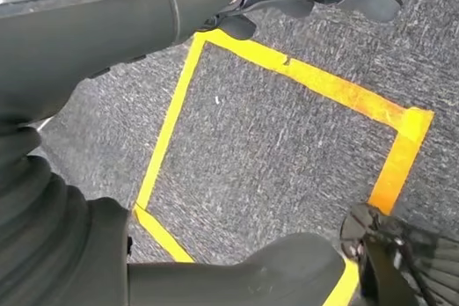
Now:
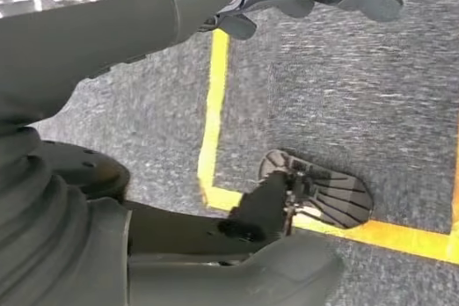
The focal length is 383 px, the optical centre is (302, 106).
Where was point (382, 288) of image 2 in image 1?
out of view
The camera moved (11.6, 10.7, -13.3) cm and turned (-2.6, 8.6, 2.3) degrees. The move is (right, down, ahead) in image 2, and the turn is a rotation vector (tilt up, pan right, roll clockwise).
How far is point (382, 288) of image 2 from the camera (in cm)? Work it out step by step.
Match in image 1: out of view, so can't triangulate
Depth ≈ 76.5 cm
